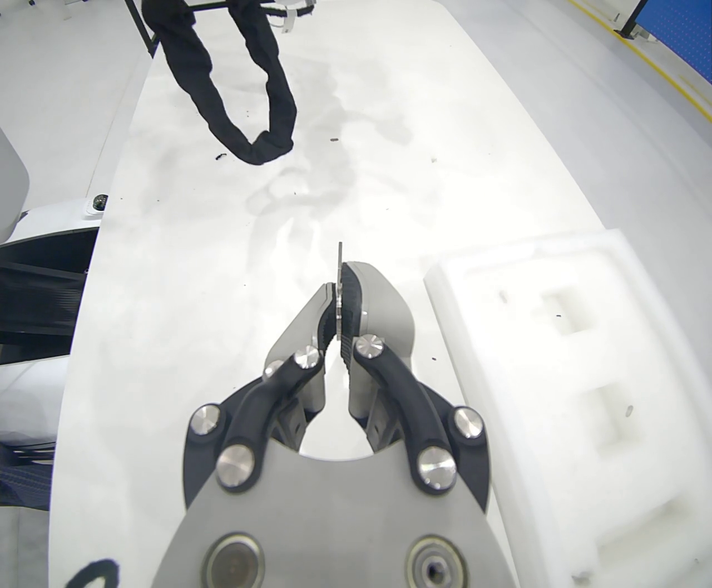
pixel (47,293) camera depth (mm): 598
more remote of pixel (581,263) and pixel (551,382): pixel (581,263)
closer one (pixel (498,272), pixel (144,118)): pixel (498,272)
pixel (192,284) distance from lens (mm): 268
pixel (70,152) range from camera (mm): 1346
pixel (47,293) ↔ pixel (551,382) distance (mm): 954
